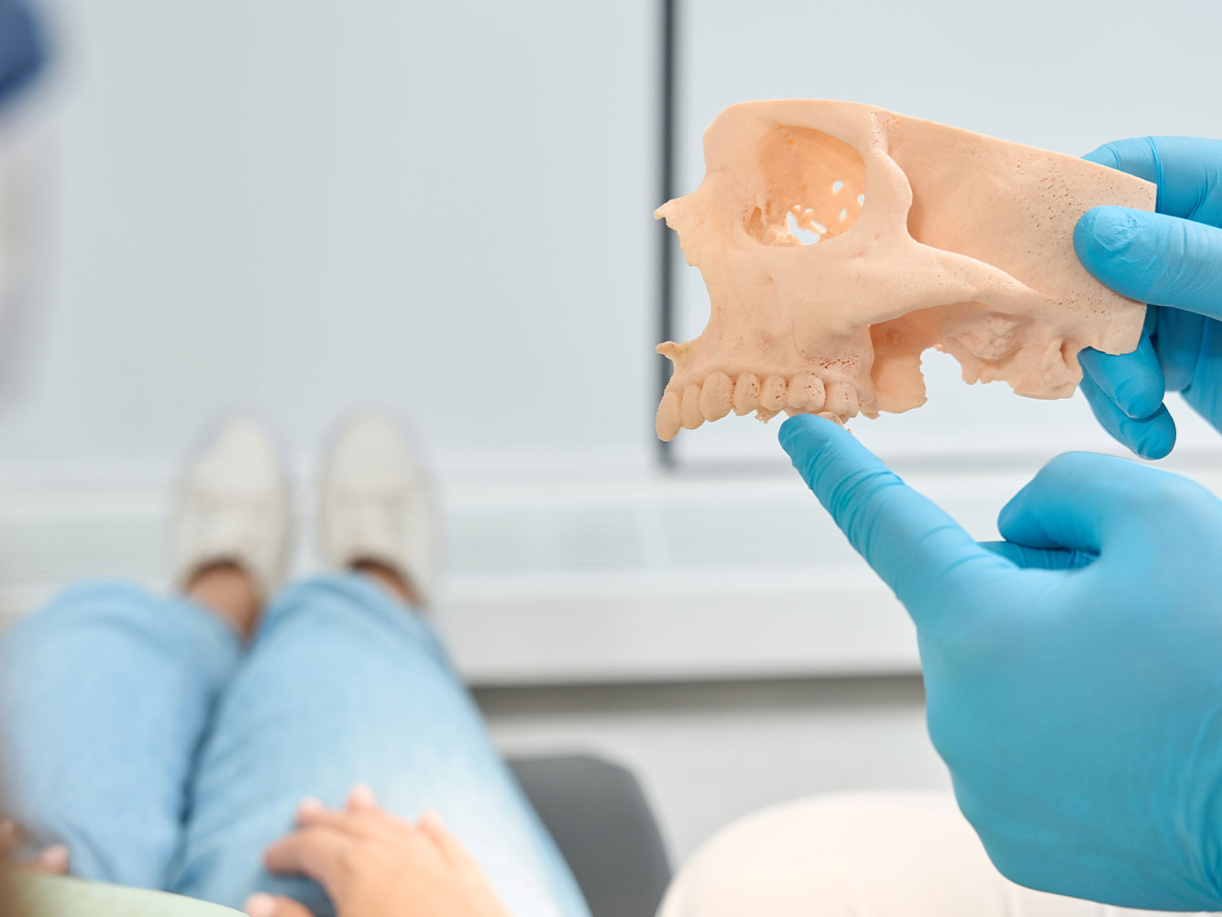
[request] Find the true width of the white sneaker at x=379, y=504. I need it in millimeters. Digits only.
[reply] 90
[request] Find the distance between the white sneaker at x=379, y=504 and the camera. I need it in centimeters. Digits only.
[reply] 96.5
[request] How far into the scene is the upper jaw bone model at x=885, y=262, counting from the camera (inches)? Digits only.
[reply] 16.9
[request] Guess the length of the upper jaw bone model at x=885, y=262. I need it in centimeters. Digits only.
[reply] 15.5
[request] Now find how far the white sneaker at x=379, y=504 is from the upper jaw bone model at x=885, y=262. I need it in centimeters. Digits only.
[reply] 60.2
